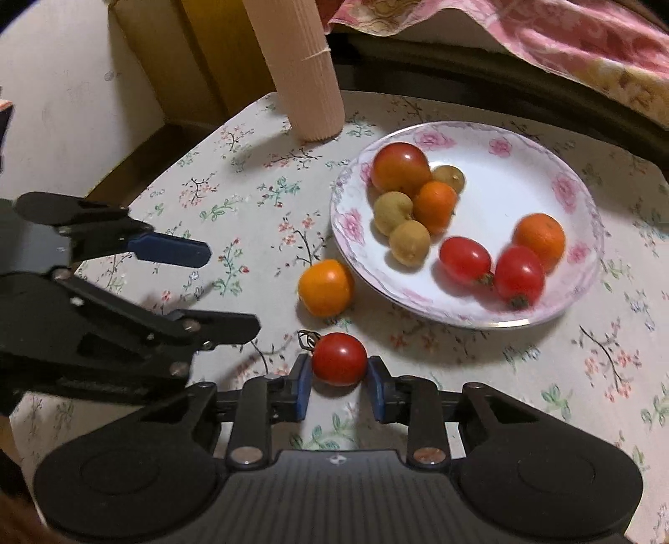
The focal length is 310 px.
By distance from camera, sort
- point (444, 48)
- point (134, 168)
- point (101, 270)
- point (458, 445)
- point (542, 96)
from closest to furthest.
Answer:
point (458, 445)
point (542, 96)
point (444, 48)
point (101, 270)
point (134, 168)

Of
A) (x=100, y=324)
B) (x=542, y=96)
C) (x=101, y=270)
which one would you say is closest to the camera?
(x=100, y=324)

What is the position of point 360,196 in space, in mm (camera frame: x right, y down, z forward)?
(16, -66, 212)

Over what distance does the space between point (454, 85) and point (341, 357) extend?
264mm

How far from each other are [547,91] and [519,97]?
0.029 metres

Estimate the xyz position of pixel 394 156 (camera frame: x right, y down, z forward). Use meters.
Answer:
(0.037, -0.088, 0.189)

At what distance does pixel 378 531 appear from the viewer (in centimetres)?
3.8

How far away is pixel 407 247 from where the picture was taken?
0.174 m

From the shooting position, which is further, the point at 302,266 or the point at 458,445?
the point at 302,266

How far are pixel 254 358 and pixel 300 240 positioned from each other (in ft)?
0.302

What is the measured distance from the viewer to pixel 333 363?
13.3 cm

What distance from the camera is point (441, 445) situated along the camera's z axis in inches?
2.38

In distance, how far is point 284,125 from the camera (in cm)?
32.4

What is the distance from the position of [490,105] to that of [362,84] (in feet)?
0.470

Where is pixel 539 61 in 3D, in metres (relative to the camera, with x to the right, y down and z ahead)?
(0.150, -0.171, 0.148)

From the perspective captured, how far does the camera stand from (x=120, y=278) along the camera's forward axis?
0.826ft

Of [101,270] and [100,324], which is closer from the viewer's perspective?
[100,324]

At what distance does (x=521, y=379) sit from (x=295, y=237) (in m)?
0.180

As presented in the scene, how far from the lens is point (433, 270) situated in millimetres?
183

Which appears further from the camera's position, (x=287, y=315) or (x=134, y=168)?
(x=134, y=168)

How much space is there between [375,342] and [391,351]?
1.1 centimetres

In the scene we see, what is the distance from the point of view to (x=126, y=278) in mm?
250

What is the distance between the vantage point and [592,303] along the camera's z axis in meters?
0.151
